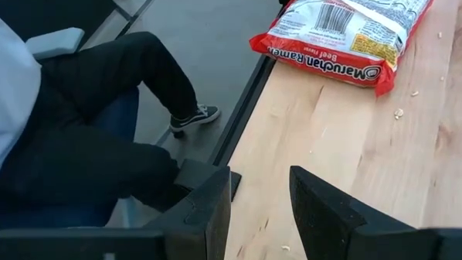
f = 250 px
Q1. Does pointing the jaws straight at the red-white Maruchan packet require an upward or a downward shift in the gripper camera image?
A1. up

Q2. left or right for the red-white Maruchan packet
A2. right

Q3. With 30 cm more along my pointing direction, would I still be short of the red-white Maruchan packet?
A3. no

